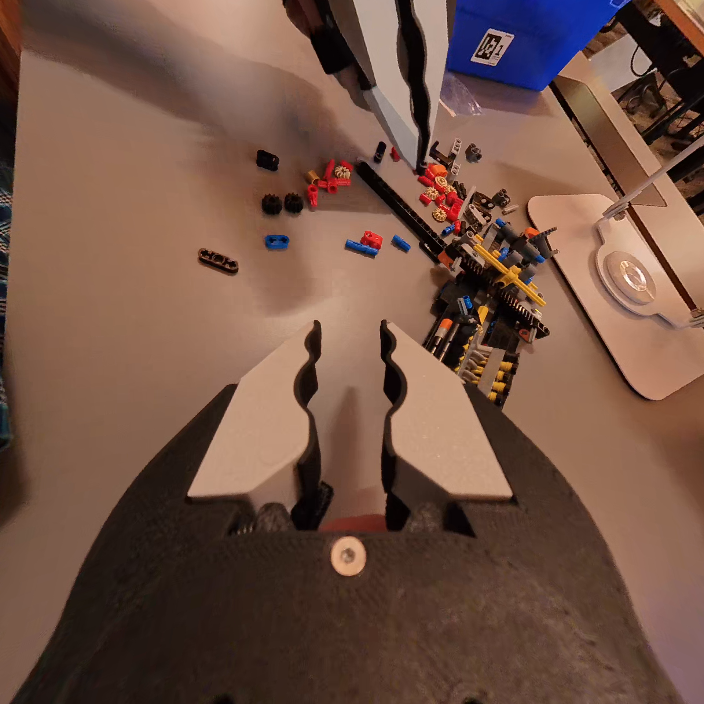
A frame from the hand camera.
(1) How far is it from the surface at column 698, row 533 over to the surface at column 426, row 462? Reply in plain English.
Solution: A string stretched from the surface at column 698, row 533 to the surface at column 426, row 462 would measure 31.1 cm.
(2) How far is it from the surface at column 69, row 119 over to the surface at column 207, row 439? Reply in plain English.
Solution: A string stretched from the surface at column 69, row 119 to the surface at column 207, row 439 would measure 24.0 cm.
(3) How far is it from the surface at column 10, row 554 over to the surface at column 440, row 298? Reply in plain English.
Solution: A string stretched from the surface at column 10, row 554 to the surface at column 440, row 298 would measure 24.6 cm.
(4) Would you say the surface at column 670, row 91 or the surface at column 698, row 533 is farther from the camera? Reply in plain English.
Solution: For the surface at column 670, row 91 versus the surface at column 698, row 533, the deeper object is the surface at column 670, row 91.
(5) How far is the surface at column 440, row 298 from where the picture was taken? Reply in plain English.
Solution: Seen from the camera, the surface at column 440, row 298 lies at a depth of 21.1 cm.
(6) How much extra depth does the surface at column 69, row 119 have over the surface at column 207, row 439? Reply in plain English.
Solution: The extra depth of the surface at column 69, row 119 over the surface at column 207, row 439 is 10.7 cm.
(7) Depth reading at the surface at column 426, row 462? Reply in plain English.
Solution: The distance from the camera to the surface at column 426, row 462 is 6.9 cm.
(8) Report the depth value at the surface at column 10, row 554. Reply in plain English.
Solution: The camera is separated from the surface at column 10, row 554 by 11.2 cm.
